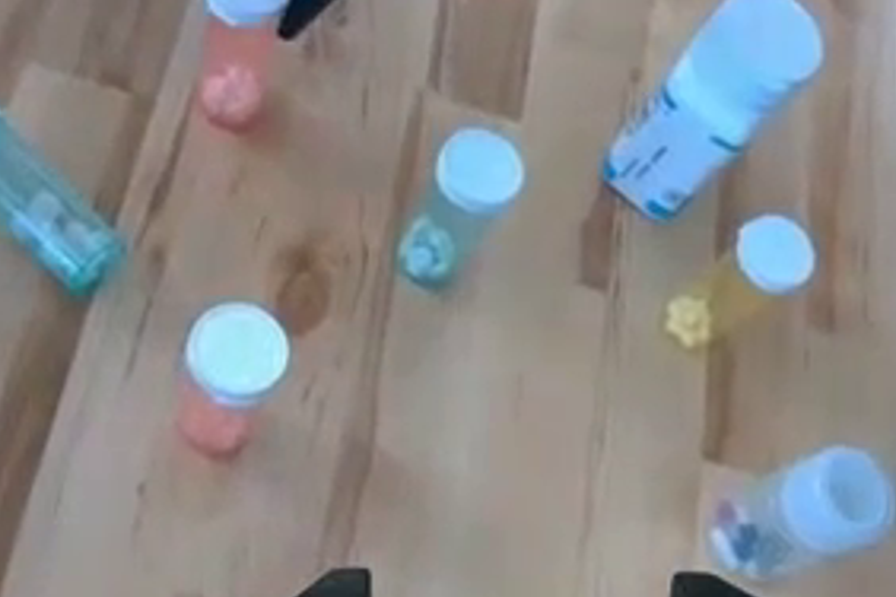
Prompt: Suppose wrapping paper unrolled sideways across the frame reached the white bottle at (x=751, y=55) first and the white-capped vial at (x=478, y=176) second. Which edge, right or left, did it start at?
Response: right

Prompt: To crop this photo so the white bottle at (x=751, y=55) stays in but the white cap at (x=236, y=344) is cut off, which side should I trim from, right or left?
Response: left

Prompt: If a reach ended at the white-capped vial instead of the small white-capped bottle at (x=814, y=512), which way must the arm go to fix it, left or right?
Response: right

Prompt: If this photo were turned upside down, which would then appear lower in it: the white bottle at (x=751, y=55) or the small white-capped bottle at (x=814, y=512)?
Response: the white bottle

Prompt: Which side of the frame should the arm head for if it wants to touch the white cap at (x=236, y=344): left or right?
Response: left

